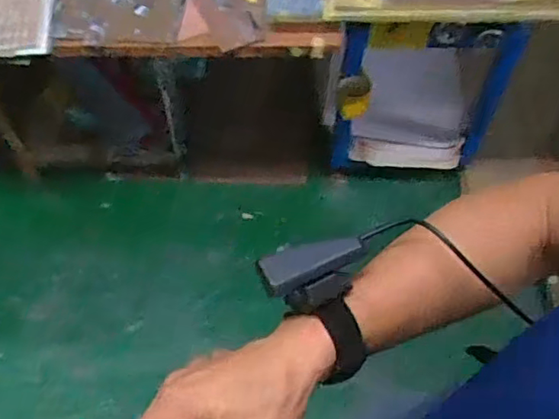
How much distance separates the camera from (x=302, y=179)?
184.0 centimetres

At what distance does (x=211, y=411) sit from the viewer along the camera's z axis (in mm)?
339

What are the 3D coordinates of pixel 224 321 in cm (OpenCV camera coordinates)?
(-15.4, 31.4, 164.3)

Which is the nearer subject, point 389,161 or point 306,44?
point 306,44

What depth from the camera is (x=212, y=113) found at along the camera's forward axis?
1.721m

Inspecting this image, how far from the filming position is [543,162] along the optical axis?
6.088 ft

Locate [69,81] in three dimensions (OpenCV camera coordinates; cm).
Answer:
(-57.8, -35.3, 160.7)

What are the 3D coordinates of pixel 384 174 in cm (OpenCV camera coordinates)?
(33.1, -11.2, 184.0)

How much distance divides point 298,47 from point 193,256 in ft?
2.677

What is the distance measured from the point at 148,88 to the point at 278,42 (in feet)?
2.217

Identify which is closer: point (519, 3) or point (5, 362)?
point (519, 3)

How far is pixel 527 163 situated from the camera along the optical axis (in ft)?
6.148

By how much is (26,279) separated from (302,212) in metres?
0.839

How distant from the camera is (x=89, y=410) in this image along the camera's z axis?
4.886 ft

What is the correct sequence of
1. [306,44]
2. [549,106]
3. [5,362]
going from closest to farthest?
[306,44] → [5,362] → [549,106]

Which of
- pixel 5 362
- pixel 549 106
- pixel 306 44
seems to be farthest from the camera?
pixel 549 106

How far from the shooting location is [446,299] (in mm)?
404

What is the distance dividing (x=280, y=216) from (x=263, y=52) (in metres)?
0.815

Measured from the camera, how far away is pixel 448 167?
6.002 ft

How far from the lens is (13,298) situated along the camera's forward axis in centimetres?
164.2

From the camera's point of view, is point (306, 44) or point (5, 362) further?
point (5, 362)

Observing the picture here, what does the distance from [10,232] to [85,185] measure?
0.264m

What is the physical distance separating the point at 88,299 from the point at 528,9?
4.325 feet
